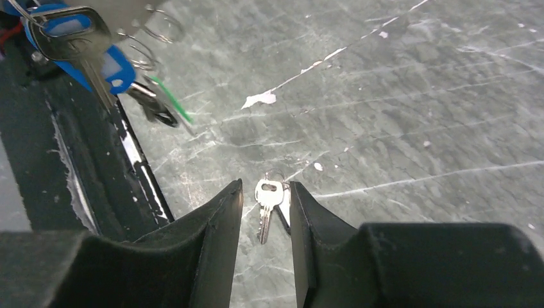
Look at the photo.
Prompt: Depth to the green tag at (174,103), please. [m] Round it. Number only.
Response: 0.27

Prompt: Range to the silver key at (267,193)? [m] Round it. Number only.
Response: 0.24

Prompt: More than 0.31 meters between the camera and the spot at pixel (359,190)?
Response: no

Prompt: Please tell me the depth of the spot at pixel (234,290) as seen from the camera. [m] Round it. Number only.
Response: 0.23

Prompt: Along the viewing direction, how far away is the spot at pixel (323,190)? [m] Round it. Number only.
Response: 0.24

Prompt: Which is closer: the spot at pixel (194,244), the spot at pixel (486,18)?
Response: spot at pixel (194,244)

Prompt: What's the depth of the spot at pixel (203,145) in this frame? [m] Round it. Number only.
Response: 0.26

